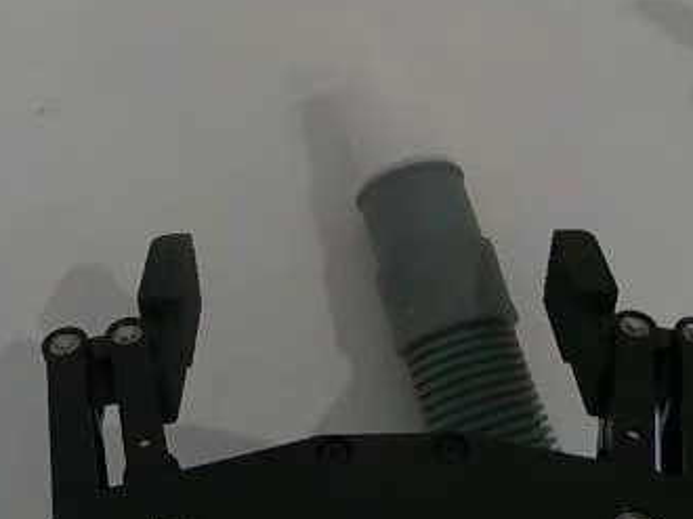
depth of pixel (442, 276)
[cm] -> ~20.2 cm.
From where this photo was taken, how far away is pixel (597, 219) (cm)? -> ~22.9 cm.
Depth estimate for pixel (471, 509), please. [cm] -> ~11.0 cm.
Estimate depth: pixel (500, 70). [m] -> ~0.247 m.
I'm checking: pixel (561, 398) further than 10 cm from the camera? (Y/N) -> Y.
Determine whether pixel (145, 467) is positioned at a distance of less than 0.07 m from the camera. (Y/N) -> N.
